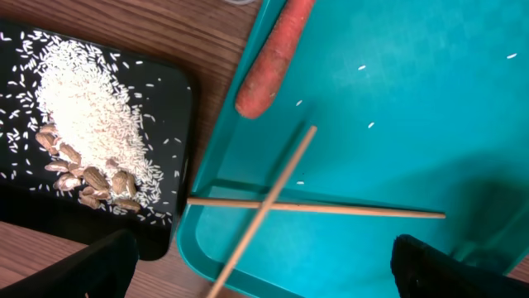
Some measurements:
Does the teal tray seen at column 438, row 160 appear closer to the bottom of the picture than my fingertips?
no
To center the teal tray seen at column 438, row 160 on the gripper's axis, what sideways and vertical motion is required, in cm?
right 15.3 cm, then down 3.9 cm
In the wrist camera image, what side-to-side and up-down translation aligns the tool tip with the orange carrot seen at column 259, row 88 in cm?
left 0.4 cm, then up 2.4 cm
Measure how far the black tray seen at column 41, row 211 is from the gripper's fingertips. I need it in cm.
approx. 29.4 cm
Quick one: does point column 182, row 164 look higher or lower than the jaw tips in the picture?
higher
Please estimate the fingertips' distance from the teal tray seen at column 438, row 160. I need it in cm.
approx. 20.9 cm
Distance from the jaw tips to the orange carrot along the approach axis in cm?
approx. 13.4 cm
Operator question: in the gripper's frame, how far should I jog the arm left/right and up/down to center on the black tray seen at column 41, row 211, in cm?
left 23.1 cm, then down 10.6 cm
